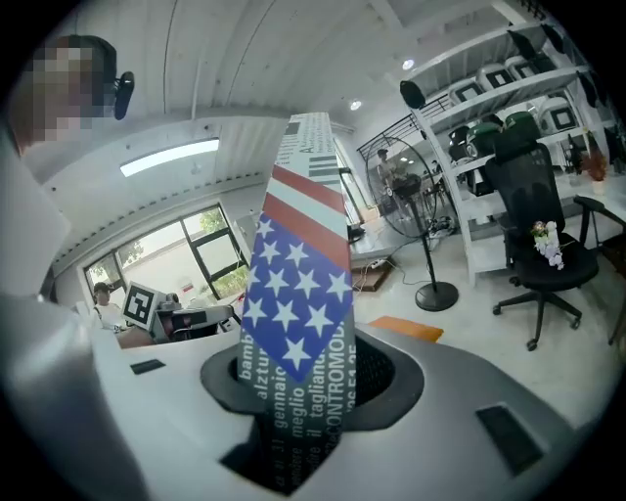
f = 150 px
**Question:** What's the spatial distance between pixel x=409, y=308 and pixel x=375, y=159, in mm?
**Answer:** Around 1360 mm.

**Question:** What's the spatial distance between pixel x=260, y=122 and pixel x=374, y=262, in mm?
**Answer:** Around 2723 mm.

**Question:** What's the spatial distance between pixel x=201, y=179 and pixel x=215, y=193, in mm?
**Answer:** Around 451 mm.

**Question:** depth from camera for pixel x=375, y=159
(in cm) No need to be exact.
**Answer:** Around 102 cm.

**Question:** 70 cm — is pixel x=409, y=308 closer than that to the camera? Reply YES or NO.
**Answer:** NO.

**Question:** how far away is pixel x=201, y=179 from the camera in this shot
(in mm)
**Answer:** Around 2376 mm.

